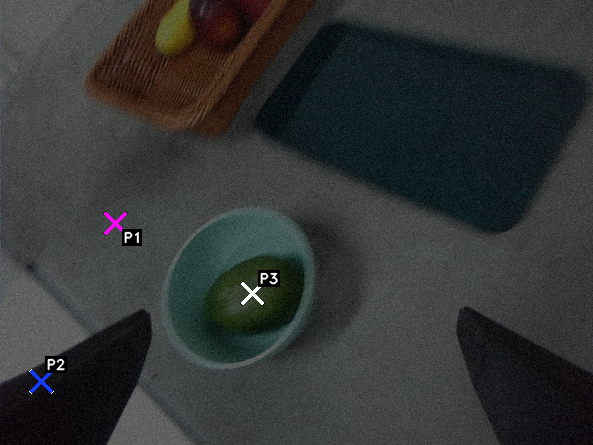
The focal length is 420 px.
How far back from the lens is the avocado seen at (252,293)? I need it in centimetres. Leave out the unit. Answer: 29.6
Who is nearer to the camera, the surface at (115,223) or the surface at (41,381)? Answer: surface at (41,381)
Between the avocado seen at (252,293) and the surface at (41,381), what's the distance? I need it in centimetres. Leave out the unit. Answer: 21.5
